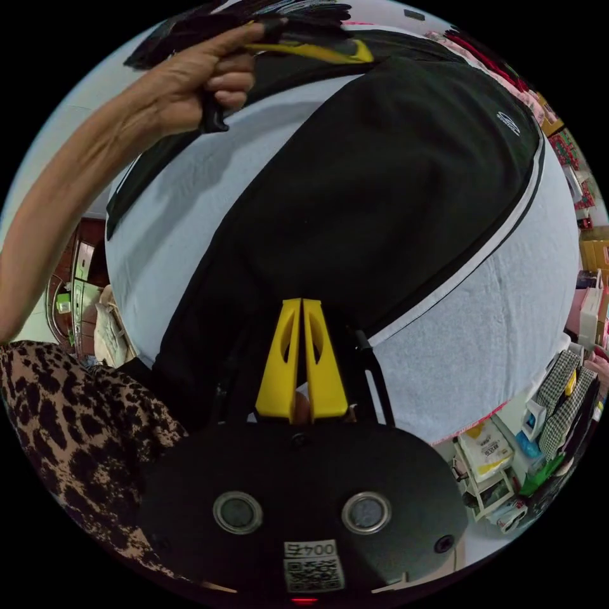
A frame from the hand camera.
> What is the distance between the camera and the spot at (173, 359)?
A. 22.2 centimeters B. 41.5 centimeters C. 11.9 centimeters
A
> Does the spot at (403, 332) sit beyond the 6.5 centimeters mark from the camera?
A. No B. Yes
B
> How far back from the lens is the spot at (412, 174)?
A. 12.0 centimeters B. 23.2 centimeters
A
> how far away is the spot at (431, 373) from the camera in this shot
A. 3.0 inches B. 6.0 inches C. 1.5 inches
B
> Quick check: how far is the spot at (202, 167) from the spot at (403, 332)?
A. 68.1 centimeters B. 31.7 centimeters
B
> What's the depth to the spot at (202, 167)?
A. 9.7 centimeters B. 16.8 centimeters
B
